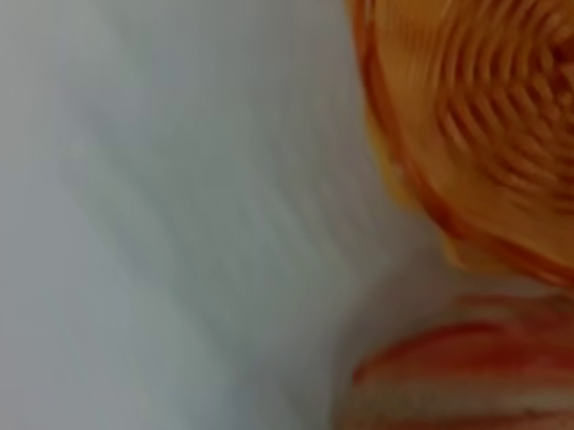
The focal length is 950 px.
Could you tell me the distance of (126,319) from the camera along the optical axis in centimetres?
20.0

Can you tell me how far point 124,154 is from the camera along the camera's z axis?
0.210 meters

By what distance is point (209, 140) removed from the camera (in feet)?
0.704

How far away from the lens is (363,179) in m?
0.218

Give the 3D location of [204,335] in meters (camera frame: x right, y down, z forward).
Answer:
(-0.018, 0.026, 0.203)

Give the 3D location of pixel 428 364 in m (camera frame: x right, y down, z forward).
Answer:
(0.026, 0.028, 0.176)

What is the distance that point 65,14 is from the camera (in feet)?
0.710

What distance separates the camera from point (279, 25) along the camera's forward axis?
0.224 meters

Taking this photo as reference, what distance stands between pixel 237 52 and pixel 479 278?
0.075 metres

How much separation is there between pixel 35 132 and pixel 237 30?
52 millimetres

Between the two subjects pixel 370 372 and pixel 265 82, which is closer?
pixel 370 372

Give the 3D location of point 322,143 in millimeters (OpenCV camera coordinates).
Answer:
(8, -16, 219)

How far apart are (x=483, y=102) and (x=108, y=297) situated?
9.0 cm

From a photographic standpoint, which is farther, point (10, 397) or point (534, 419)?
point (10, 397)

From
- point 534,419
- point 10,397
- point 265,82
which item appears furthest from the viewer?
point 265,82

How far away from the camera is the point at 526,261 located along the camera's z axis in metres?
0.177

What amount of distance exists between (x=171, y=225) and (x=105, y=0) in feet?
0.178

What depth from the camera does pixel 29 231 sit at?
20.2 cm

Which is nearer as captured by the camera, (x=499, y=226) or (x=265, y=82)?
(x=499, y=226)

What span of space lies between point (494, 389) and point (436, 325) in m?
0.018

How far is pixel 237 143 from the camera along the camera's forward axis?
215 mm

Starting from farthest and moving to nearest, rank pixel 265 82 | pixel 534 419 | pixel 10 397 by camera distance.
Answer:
pixel 265 82
pixel 10 397
pixel 534 419
